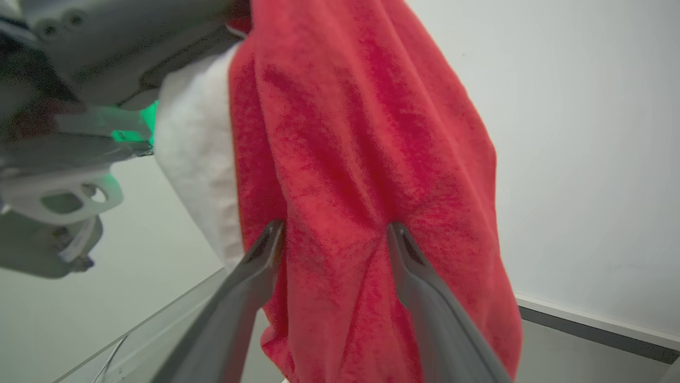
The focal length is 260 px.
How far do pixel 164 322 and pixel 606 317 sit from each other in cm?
109.2

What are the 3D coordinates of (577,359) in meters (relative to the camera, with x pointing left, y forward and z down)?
(-0.502, 0.508, 0.308)

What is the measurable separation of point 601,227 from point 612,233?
0.020 m

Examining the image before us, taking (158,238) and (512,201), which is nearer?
(512,201)

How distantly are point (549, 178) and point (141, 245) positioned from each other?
0.934 metres

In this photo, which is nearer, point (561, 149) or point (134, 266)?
point (561, 149)

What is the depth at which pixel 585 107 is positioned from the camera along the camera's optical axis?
410 mm

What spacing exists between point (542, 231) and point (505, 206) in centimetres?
8.9

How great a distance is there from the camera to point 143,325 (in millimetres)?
676

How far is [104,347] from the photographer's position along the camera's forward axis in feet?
2.013

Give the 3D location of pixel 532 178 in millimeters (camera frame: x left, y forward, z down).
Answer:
(-392, 506, -69)

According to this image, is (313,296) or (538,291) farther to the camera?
(538,291)

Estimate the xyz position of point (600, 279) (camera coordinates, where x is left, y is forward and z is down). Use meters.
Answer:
(-0.543, 0.504, 0.137)

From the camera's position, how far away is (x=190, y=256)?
2.471 ft

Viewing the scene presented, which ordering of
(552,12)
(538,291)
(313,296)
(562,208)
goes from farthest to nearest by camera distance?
1. (538,291)
2. (562,208)
3. (552,12)
4. (313,296)

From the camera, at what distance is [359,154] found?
0.320 ft

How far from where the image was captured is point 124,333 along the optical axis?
2.116ft

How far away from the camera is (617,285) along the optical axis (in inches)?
19.30

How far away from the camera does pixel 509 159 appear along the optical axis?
516 mm

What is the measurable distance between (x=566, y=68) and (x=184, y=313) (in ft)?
3.442

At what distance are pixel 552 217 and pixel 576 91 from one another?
24.0cm

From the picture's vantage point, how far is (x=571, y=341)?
1.788 feet

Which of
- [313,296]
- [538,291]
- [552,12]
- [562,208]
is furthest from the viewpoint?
[538,291]
